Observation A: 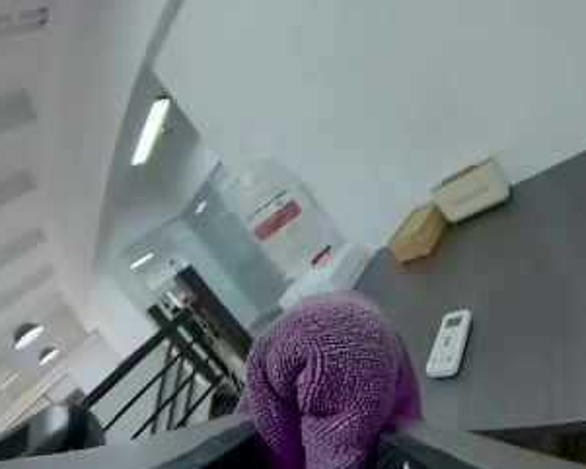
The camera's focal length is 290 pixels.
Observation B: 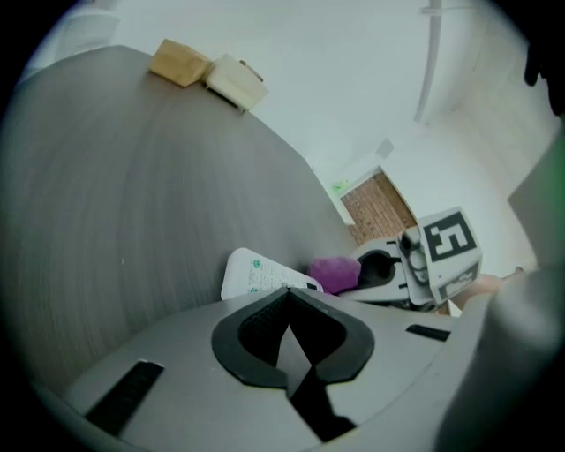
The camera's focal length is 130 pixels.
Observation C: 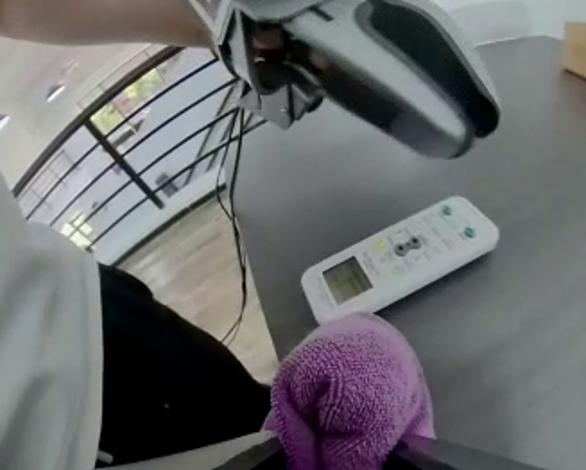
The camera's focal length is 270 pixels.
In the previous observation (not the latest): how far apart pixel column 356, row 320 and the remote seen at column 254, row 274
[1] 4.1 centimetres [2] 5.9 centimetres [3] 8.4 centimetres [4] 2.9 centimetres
3
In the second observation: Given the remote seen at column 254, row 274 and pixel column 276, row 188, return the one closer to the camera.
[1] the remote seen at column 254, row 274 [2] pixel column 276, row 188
1
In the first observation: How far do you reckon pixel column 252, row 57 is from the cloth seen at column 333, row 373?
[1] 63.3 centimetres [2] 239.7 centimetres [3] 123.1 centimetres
3
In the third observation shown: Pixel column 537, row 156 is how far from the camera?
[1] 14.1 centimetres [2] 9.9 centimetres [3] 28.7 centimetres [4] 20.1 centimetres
4
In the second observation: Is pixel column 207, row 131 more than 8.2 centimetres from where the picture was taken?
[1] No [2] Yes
2
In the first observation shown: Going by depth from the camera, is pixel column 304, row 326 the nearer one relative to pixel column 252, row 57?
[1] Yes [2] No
1
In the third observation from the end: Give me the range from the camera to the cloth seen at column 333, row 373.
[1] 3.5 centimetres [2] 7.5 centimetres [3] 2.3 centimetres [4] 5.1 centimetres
2
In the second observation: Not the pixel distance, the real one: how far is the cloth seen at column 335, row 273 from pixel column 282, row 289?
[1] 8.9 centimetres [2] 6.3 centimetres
1
